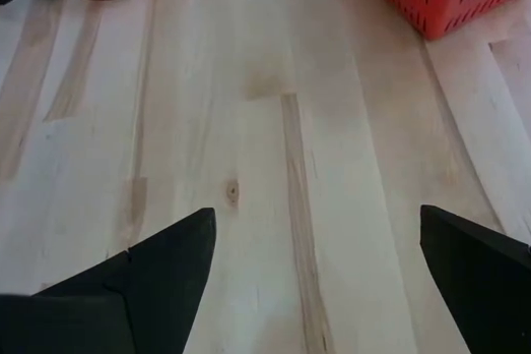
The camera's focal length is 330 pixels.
The three-part move needed to put the fingertips on the red basket located at 439,8 is 3.0 inches to the right, 3.0 inches up and 4.9 inches forward.
